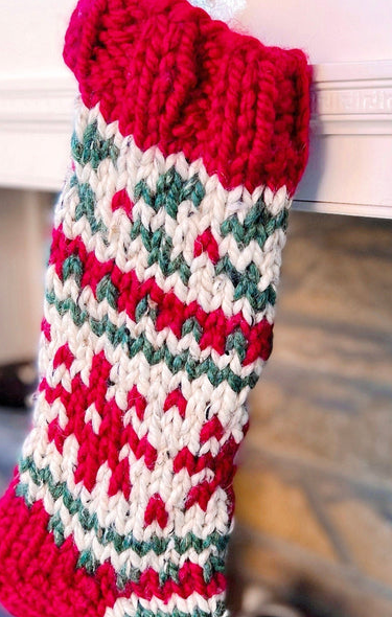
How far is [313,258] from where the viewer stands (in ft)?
3.15

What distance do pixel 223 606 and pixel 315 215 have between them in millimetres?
536

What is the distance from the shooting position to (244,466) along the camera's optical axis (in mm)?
1083

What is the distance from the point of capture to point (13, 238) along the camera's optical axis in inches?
53.2

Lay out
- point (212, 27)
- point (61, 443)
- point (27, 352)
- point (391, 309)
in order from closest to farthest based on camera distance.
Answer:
point (212, 27)
point (61, 443)
point (391, 309)
point (27, 352)

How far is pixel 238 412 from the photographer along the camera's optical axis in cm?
51

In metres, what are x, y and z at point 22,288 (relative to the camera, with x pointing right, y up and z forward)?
(-0.32, 0.04, 1.38)

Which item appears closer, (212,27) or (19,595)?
(212,27)

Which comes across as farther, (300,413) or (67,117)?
(300,413)

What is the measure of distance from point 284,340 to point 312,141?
1.73 ft

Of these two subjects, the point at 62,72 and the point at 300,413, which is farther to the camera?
the point at 300,413

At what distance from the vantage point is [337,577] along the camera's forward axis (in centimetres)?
101

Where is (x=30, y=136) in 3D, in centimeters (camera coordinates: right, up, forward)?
(-15, 16, 69)

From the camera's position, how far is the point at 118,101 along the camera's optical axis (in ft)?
1.61

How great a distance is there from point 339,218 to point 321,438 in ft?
0.94

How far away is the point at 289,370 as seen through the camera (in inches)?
39.6

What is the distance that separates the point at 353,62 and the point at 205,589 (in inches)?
14.3

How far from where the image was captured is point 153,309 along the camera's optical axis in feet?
1.67

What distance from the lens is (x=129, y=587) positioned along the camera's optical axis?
56 centimetres

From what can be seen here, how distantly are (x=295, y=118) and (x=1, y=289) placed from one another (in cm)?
99

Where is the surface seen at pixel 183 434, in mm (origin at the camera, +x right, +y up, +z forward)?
(-9, -84, 513)

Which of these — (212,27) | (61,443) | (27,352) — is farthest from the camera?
(27,352)

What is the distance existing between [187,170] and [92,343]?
140 mm
